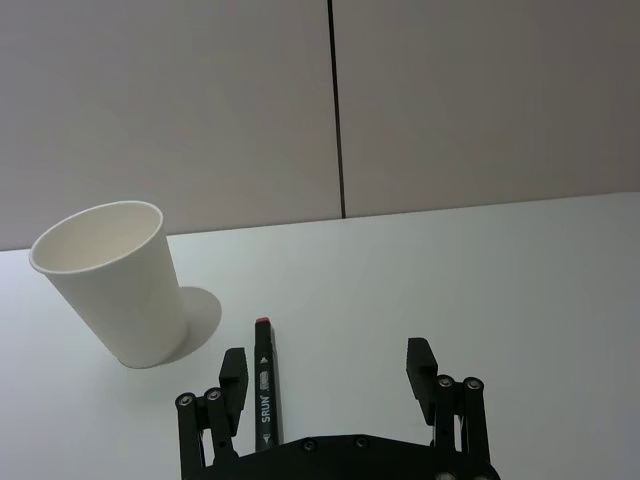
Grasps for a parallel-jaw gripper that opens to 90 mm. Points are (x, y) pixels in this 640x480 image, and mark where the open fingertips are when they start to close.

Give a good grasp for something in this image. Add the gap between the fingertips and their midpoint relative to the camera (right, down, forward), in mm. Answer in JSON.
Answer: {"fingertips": [[60, 311], [170, 235]], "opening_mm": 90, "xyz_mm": [-138, 20, 275]}

